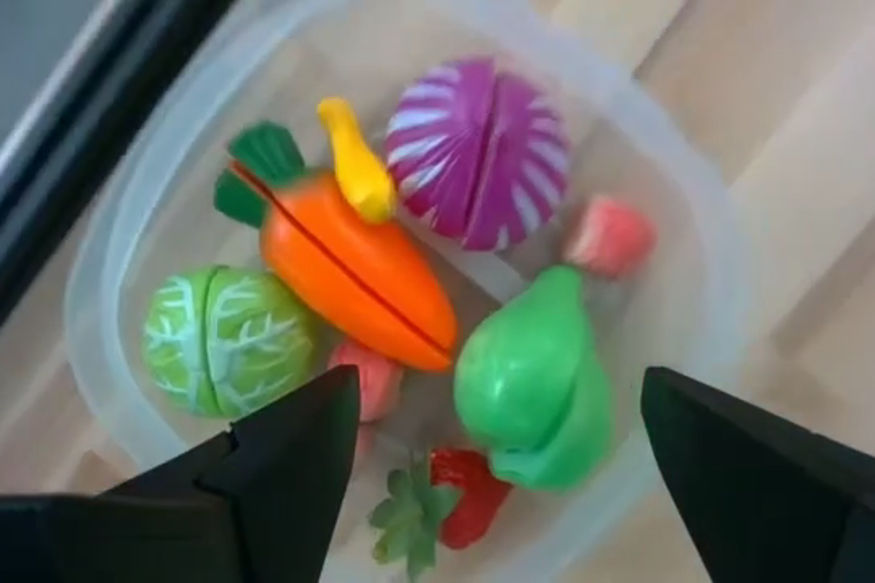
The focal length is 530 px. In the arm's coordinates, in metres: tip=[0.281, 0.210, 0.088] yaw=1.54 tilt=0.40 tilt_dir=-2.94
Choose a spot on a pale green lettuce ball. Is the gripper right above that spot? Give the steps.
Pale green lettuce ball: at (229, 342)
Going straight down, the gripper lands at: (505, 372)
Offset right in the image ≈ -0.078 m
Offset up in the image ≈ 0.008 m
Image right, in the arm's axes = (cos(yaw), sin(yaw)) = (cos(1.54), sin(1.54)) = (0.031, 1.000)
Image up, in the arm's axes = (-sin(yaw), cos(yaw)) = (-1.000, 0.031)
Move = offset right * image right + offset up * image up = -0.078 * (0.031, 1.000) + 0.008 * (-1.000, 0.031) = (-0.010, -0.078) m
New position = tip + move = (0.281, 0.210) + (-0.010, -0.078) = (0.271, 0.132) m
Length of the move = sqrt((-0.010)^2 + (-0.078)^2) = 0.079 m
Lined up (within 0.02 m)? 0.079 >= 0.02, so no
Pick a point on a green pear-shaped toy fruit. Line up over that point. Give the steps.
Green pear-shaped toy fruit: at (532, 386)
Going straight down, the gripper lands at: (505, 372)
Offset right in the image ≈ 0.008 m
Offset up in the image ≈ -0.004 m
Image right, in the arm's axes = (cos(yaw), sin(yaw)) = (cos(1.54), sin(1.54)) = (0.031, 1.000)
Image up, in the arm's axes = (-sin(yaw), cos(yaw)) = (-1.000, 0.031)
Move = offset right * image right + offset up * image up = 0.008 * (0.031, 1.000) + (-0.004) * (-1.000, 0.031) = (0.004, 0.008) m
New position = tip + move = (0.281, 0.210) + (0.004, 0.008) = (0.285, 0.218) m
Length of the move = sqrt(0.004^2 + 0.008^2) = 0.009 m
Lined up before the move (within 0.02 m)? 0.009 < 0.02, so yes
